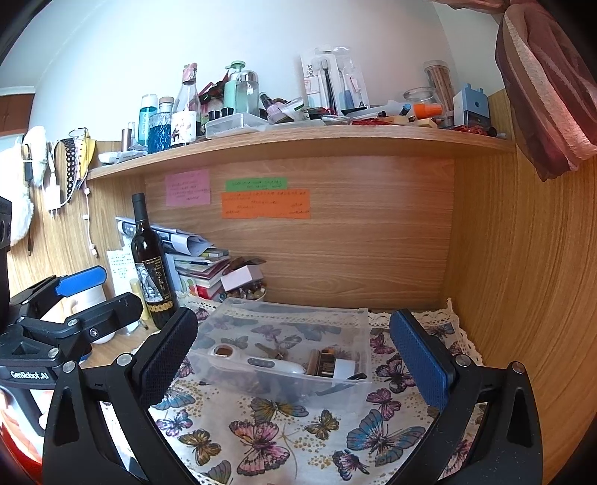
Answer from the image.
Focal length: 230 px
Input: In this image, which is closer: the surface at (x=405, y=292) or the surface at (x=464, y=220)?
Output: The surface at (x=464, y=220)
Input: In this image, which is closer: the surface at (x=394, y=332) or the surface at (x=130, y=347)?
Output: The surface at (x=394, y=332)
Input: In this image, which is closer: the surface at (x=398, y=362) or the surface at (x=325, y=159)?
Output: The surface at (x=398, y=362)
